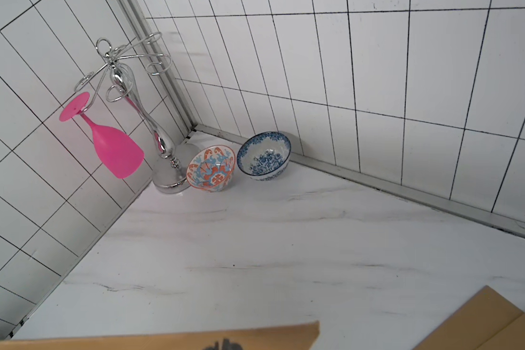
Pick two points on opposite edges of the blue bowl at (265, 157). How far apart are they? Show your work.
Real size ≈ 11.6 cm
Opposite edges: (237, 155), (289, 155)
Size in the image = 289 - 237 = 52 px
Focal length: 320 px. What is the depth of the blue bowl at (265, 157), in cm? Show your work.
Distance = focal length · real size / size in the image = 320 · 11.6 / 52 = 71.4 cm
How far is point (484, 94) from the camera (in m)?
0.380
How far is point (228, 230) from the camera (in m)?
0.661
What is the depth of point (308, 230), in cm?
59.3
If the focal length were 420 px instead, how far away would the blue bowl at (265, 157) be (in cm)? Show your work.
Distance = focal length · real size / size in the image = 420 · 11.6 / 52 = 93.7 cm
